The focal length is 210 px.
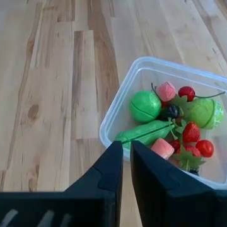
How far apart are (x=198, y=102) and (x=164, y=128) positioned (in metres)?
0.07

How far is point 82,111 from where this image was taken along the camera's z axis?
1.268 ft

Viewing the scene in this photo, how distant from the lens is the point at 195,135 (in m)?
0.32

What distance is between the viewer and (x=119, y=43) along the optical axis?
19.87 inches

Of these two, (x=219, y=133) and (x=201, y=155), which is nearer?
(x=201, y=155)

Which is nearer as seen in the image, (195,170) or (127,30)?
(195,170)

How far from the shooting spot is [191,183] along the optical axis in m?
0.06

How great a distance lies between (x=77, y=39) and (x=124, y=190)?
0.39 m

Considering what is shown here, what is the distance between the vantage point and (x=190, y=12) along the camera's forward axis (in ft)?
1.93

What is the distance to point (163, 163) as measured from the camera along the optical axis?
0.08 m

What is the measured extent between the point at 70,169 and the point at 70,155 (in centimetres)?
2.4

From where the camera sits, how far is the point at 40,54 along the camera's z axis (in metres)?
0.48

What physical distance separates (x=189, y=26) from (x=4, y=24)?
501mm

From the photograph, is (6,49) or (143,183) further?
(6,49)

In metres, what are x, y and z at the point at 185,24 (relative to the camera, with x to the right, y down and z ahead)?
(0.193, -0.240, 0.556)

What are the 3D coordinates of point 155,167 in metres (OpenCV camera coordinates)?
(0.015, 0.020, 0.074)

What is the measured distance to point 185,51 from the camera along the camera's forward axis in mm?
491
